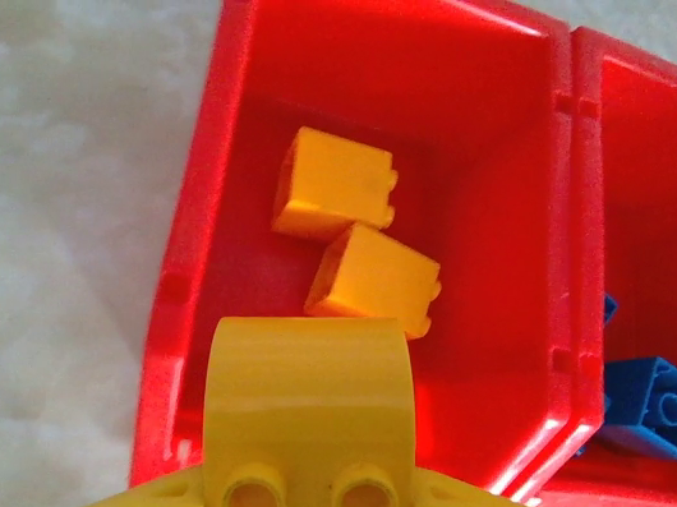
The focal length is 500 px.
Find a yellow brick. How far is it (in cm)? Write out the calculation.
Position in the image: (336, 181)
Edge pixels: (329, 238), (344, 140)
Apparent span = √((344 − 329)² + (238 − 140)²) = 99 px
Physical span ≈ 3.8 cm
Depth = focal length × physical span / apparent span = 500 × 3.8 / 99 = 19.2 cm
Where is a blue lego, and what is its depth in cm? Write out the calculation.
Position in the image: (658, 414)
Edge pixels: (643, 453), (664, 360)
Apparent span = √((664 − 643)² + (453 − 360)²) = 95 px
Physical span ≈ 4.0 cm
Depth = focal length × physical span / apparent span = 500 × 4.0 / 95 = 21.1 cm
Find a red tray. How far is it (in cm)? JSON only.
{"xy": [649, 175], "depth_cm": 23.6}
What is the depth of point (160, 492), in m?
0.079
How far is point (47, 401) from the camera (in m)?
0.180
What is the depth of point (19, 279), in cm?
18.5
